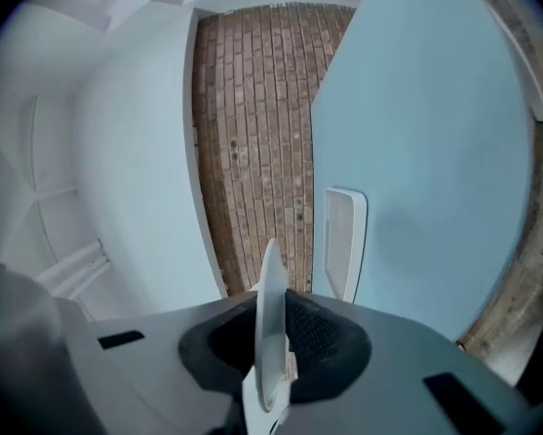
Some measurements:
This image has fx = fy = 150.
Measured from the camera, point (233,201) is 89.8 centimetres away.
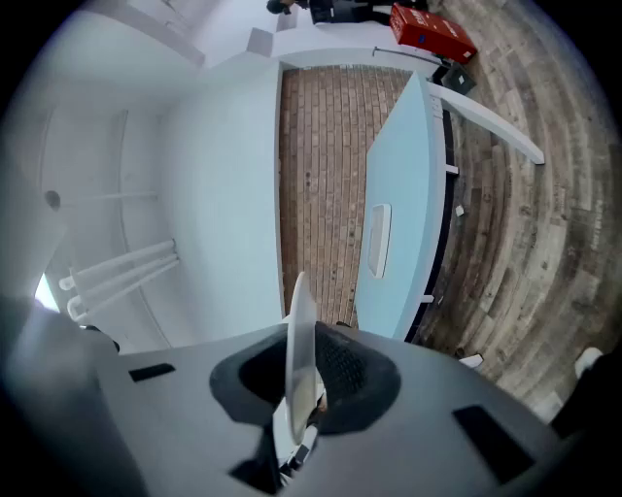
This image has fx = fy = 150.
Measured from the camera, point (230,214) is 114.7 centimetres away.
